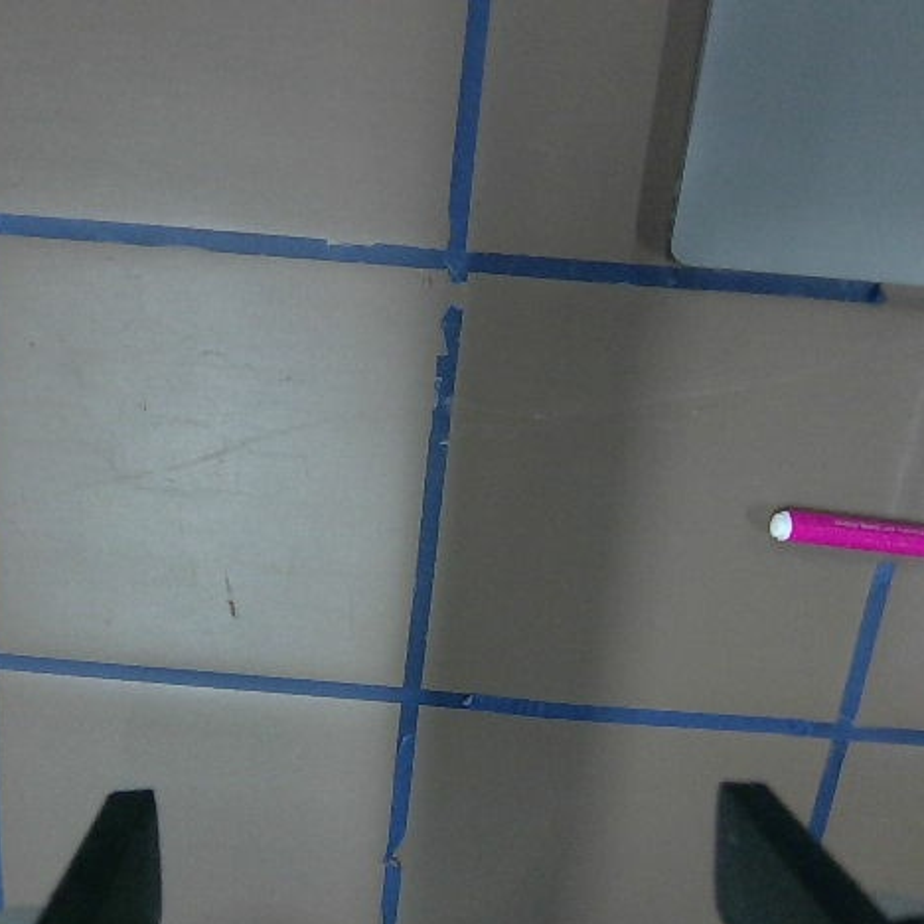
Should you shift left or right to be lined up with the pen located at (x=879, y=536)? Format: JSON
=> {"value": "right"}
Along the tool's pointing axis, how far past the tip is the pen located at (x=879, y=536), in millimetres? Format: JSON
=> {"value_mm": 308}
